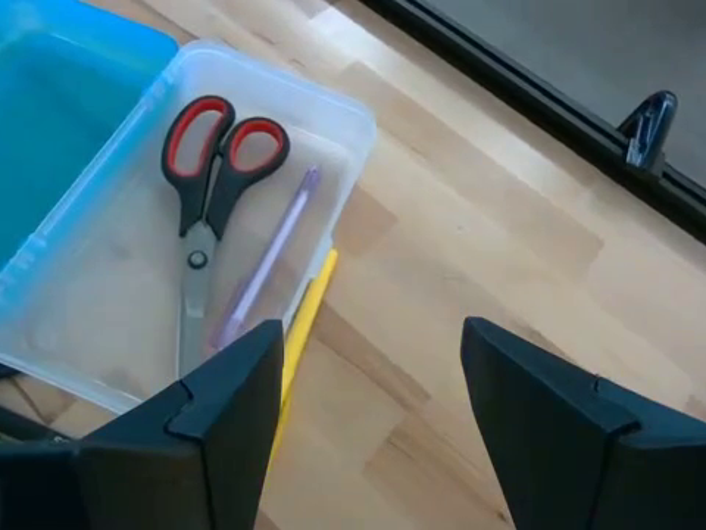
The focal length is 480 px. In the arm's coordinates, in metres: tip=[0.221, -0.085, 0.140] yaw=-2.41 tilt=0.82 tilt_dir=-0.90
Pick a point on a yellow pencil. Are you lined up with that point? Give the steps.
Yellow pencil: at (308, 315)
Going straight down, the gripper lands at: (338, 433)
Error right in the image: about -0.018 m
Error up in the image: about 0.063 m
Image right, in the arm's axes = (cos(yaw), sin(yaw)) = (cos(-2.41), sin(-2.41)) = (-0.744, -0.668)
Image up, in the arm's axes = (-sin(yaw), cos(yaw)) = (0.668, -0.744)
Move = error right * image right + error up * image up = -0.018 * (-0.744, -0.668) + 0.063 * (0.668, -0.744) = (0.055, -0.035) m
Target = tip + move = (0.221, -0.085) + (0.055, -0.035) = (0.276, -0.120) m
Length of the move = sqrt(0.055^2 + (-0.035)^2) = 0.065 m
Lined up (within 0.02 m)? 0.065 >= 0.02, so no
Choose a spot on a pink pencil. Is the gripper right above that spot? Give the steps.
Pink pencil: at (269, 265)
Going straight down, the gripper lands at: (338, 433)
Error right in the image: about -0.041 m
Error up in the image: about 0.093 m
Image right, in the arm's axes = (cos(yaw), sin(yaw)) = (cos(-2.41), sin(-2.41)) = (-0.744, -0.668)
Image up, in the arm's axes = (-sin(yaw), cos(yaw)) = (0.668, -0.744)
Move = error right * image right + error up * image up = -0.041 * (-0.744, -0.668) + 0.093 * (0.668, -0.744) = (0.093, -0.042) m
Target = tip + move = (0.221, -0.085) + (0.093, -0.042) = (0.314, -0.127) m
Length of the move = sqrt(0.093^2 + (-0.042)^2) = 0.102 m
Lined up (within 0.02 m)? 0.102 >= 0.02, so no
